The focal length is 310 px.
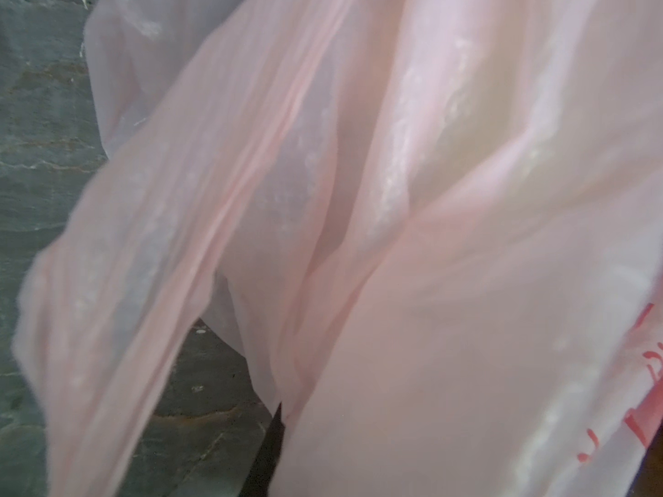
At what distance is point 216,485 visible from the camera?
108 mm

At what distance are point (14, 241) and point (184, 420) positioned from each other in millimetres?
80

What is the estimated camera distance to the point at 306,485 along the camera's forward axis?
0.067 meters

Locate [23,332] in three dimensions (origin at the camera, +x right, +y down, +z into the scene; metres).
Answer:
(-0.099, 0.025, 0.093)

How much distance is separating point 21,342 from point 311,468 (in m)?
0.099

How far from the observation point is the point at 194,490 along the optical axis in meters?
0.105

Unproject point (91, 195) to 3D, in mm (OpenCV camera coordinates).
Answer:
(-86, -18, 105)

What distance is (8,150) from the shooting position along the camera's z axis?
9.7cm

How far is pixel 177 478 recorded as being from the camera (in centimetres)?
10.4

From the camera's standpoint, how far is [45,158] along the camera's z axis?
0.101 meters

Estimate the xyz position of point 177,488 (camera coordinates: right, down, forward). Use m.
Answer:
(-0.053, 0.077, 0.103)

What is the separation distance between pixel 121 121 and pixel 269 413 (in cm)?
11.9

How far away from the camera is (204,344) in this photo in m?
0.113

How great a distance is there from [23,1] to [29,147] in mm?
53

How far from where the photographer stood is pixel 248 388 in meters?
0.116

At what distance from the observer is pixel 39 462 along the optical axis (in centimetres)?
9.1

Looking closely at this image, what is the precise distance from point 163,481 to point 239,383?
37 millimetres
